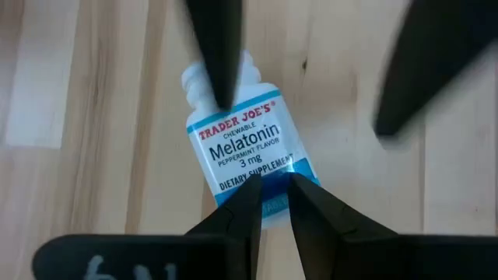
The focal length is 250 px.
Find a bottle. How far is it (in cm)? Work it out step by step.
Location: (244, 139)
Edges: (198, 160), (291, 119)
Span in pixels = √((291 − 198)² + (160 − 119)²) = 102 px
Physical span ≈ 4.6 cm
Depth = focal length × physical span / span in pixels = 250 × 4.6 / 102 = 11.3 cm
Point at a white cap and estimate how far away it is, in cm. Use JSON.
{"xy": [196, 85], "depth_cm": 11.7}
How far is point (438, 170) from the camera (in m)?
0.151
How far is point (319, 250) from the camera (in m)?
0.069
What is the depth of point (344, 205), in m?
0.075
